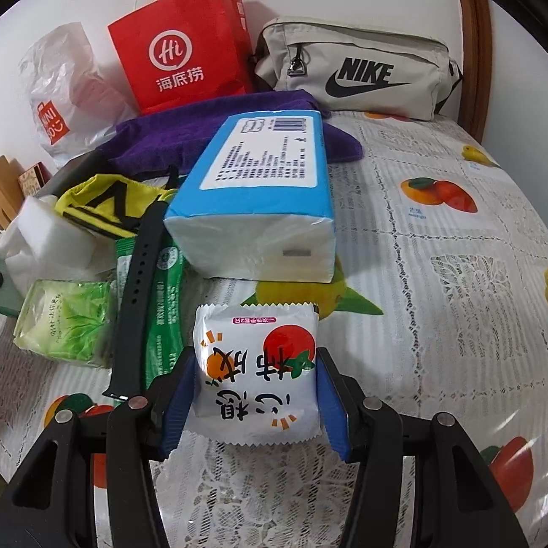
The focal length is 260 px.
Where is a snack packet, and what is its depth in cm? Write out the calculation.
Pixel: (256, 371)
Endpoints: (197, 374), (315, 374)
Apparent size = 315 - 197 = 118 px
True size ≈ 4.9 cm
Distance = focal length × true size / apparent size = 260 × 4.9 / 118 = 10.8 cm
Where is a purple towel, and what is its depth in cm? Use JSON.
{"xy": [208, 127], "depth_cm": 35.4}
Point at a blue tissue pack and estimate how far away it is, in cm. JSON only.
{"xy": [263, 202], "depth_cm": 12.2}
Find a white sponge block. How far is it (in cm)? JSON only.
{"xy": [52, 240], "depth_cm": 14.0}
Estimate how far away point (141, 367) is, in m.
0.127
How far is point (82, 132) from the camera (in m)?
0.370
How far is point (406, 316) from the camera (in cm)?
13.2
